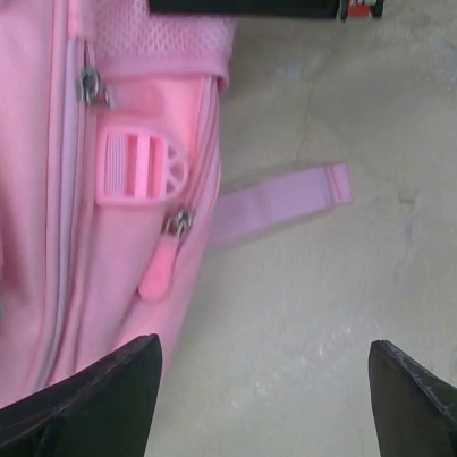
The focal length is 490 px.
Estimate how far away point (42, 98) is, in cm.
16.7
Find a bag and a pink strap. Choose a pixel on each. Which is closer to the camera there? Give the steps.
Bag: pixel (10, 110), depth ~ 16.3 cm
Pink strap: pixel (304, 193), depth ~ 31.2 cm
Comparison: 16.3 < 31.2
Closer to the camera: bag
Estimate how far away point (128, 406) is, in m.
0.116
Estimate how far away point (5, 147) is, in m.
0.165
